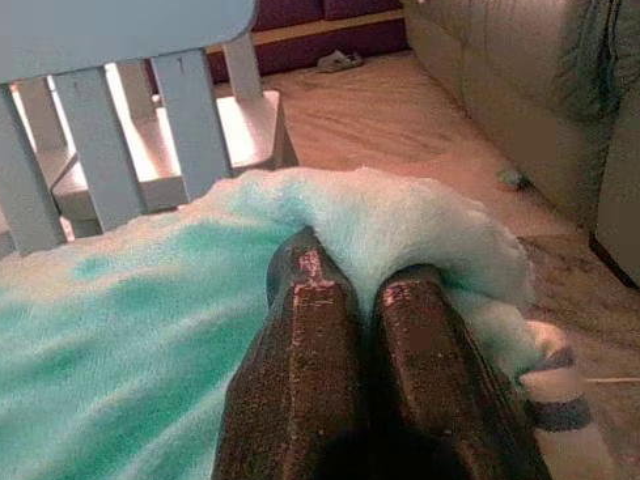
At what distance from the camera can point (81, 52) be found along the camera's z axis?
0.434 meters

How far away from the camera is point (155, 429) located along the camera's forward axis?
0.313 ft

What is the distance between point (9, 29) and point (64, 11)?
0.164 feet

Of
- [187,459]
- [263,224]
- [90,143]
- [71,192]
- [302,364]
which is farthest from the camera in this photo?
[71,192]

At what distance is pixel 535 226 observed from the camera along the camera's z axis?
949 mm

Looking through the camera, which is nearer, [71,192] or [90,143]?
[90,143]

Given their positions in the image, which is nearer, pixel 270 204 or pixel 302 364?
pixel 302 364

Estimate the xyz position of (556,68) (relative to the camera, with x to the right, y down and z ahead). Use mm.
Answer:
(319, -231, 721)

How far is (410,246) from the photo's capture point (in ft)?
0.285

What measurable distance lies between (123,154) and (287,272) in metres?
0.437

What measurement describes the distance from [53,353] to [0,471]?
0.022 meters

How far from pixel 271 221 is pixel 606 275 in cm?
85.4

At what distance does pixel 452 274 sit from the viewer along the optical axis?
9.5cm

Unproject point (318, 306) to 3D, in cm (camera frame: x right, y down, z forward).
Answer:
(0.0, 0.9, 7.1)

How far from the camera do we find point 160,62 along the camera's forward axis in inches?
17.66

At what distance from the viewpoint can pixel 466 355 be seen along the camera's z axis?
67 mm

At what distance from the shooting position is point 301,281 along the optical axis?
0.078 metres

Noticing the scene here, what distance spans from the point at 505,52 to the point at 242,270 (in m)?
0.864

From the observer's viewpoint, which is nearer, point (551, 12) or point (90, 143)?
point (90, 143)

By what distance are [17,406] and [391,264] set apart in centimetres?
7.6

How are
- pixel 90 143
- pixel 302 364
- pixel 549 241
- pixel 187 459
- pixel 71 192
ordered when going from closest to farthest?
pixel 302 364 < pixel 187 459 < pixel 90 143 < pixel 71 192 < pixel 549 241

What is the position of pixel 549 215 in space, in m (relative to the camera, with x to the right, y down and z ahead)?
(0.409, -0.045, 0.968)

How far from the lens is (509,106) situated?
922 millimetres
